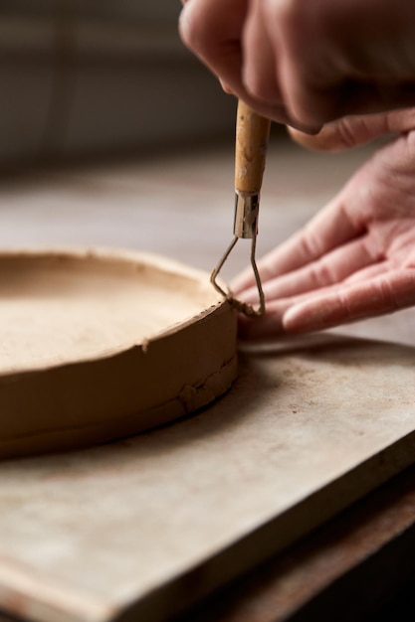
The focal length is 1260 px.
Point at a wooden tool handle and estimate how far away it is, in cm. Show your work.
Location: (250, 149)
Opposite edges: (249, 193), (251, 109)
Apparent size = √((251 − 249)² + (193 − 109)²) = 84 px
Physical size ≈ 3.9 cm
Depth = focal length × physical size / apparent size = 1260 × 3.9 / 84 = 58.5 cm
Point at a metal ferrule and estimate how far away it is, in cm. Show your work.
Location: (246, 214)
Opposite edges: (245, 237), (247, 192)
Apparent size = √((247 − 245)² + (237 − 192)²) = 45 px
Physical size ≈ 2.2 cm
Depth = focal length × physical size / apparent size = 1260 × 2.2 / 45 = 61.6 cm
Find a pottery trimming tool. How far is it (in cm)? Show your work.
Location: (248, 196)
Opposite edges: (242, 311), (250, 108)
Apparent size = √((250 − 242)² + (311 − 108)²) = 203 px
Physical size ≈ 9.5 cm
Depth = focal length × physical size / apparent size = 1260 × 9.5 / 203 = 59.0 cm
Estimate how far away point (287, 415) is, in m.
0.578
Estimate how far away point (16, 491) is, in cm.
50.8
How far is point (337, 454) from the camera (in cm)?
53.4
